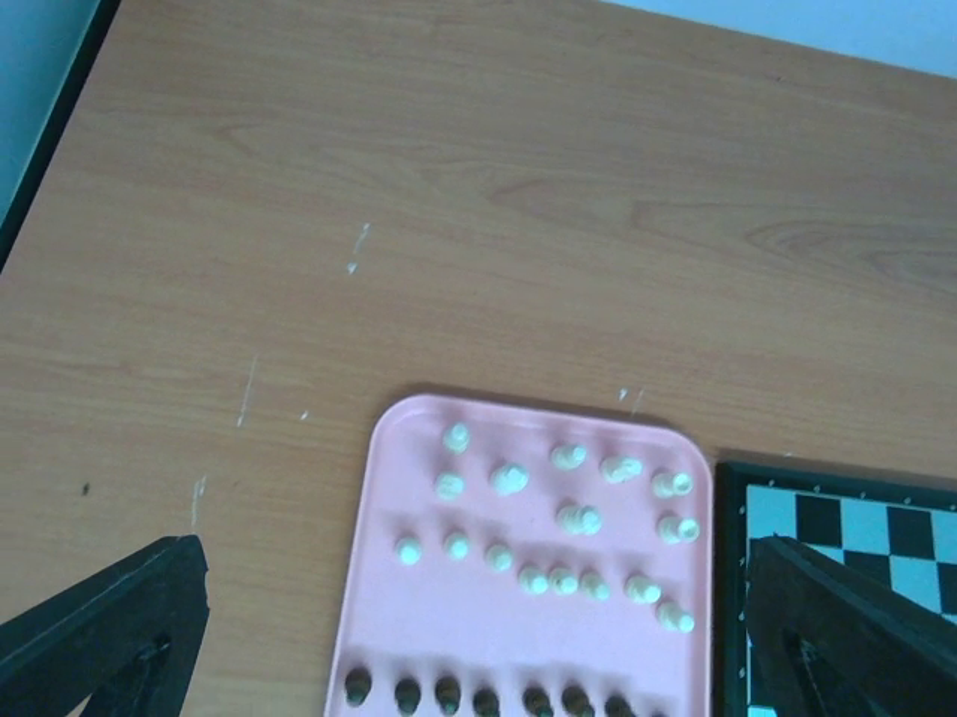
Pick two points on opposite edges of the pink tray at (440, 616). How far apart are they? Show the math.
Real span ≈ 22.3 cm
Edge pixels: (352, 556), (711, 559)
Apparent span = √((711 − 352)² + (559 − 556)²) = 359 px
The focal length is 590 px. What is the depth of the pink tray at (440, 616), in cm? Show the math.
Distance = focal length × real span / apparent span = 590 × 22.3 / 359 = 36.6 cm
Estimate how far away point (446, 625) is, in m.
0.348
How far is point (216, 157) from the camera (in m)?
0.418
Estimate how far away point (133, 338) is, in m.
0.377
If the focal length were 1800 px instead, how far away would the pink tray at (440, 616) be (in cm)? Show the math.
Distance = focal length × real span / apparent span = 1800 × 22.3 / 359 = 111.8 cm
